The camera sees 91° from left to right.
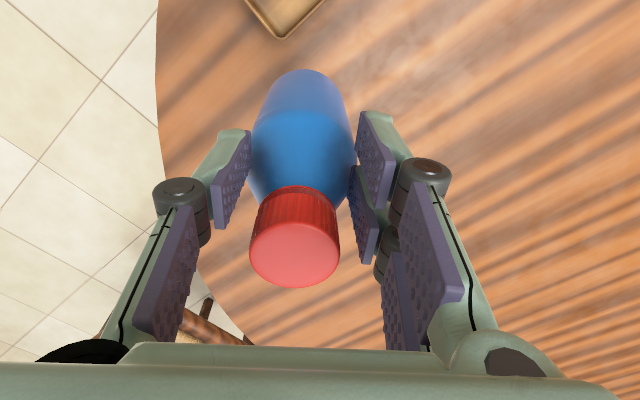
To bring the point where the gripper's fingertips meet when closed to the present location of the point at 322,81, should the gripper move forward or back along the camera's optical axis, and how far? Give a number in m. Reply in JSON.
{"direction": "forward", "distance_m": 0.074}

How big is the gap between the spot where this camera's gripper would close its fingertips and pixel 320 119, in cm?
3.1

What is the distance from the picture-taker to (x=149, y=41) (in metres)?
0.955

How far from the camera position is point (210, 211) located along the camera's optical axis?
11.0cm

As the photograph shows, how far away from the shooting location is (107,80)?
1.017 meters

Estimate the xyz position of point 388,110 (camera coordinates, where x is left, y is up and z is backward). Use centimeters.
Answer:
(-7.3, 9.5, -33.4)

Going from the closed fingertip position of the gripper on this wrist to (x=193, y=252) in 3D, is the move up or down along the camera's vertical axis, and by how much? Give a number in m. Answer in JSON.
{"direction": "down", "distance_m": 0.027}

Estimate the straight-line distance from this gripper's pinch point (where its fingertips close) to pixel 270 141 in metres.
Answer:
0.023

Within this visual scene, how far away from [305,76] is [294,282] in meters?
0.141

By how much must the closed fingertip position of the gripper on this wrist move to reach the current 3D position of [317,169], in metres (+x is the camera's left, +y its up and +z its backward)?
(-0.007, 0.001, 0.000)

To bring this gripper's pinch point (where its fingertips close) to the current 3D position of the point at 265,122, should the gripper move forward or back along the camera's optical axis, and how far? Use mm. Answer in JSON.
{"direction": "forward", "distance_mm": 19}

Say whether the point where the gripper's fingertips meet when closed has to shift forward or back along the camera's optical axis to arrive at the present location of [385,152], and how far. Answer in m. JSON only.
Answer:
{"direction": "back", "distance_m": 0.030}

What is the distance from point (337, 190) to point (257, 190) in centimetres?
3.5

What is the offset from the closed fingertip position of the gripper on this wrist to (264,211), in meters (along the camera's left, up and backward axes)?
(0.012, -0.016, 0.019)

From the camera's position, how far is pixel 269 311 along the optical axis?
1.715 ft

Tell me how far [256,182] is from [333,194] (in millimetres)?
35

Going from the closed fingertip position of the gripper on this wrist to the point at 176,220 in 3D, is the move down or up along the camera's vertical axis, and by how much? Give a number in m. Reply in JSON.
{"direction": "down", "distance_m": 0.017}

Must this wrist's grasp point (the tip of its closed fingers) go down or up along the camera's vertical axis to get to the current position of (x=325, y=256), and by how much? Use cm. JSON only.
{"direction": "down", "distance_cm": 3.1}

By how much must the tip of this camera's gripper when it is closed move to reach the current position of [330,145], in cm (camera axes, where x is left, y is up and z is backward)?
(-1.2, 1.3, -1.1)

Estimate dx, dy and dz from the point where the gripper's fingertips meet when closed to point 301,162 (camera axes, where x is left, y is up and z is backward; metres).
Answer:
(0.000, 0.004, 0.000)
